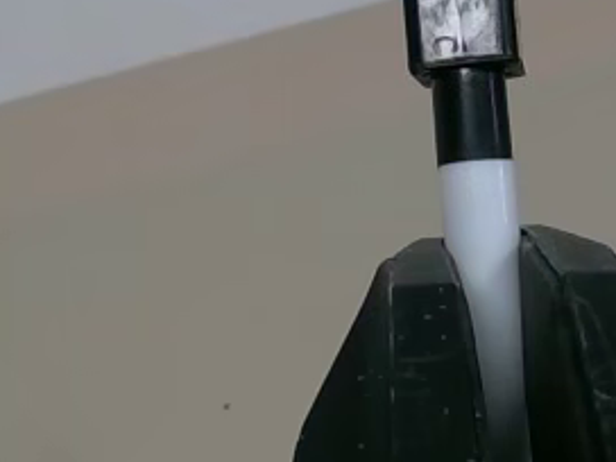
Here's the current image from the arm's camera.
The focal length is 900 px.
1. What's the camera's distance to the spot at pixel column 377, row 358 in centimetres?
~7.4 cm
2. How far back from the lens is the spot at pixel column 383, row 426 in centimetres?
~6.7 cm
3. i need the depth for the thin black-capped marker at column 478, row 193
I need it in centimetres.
~9.5 cm
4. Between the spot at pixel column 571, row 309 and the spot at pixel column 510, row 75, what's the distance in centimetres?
~3.6 cm
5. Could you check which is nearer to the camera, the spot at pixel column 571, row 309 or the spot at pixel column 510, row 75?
the spot at pixel column 571, row 309
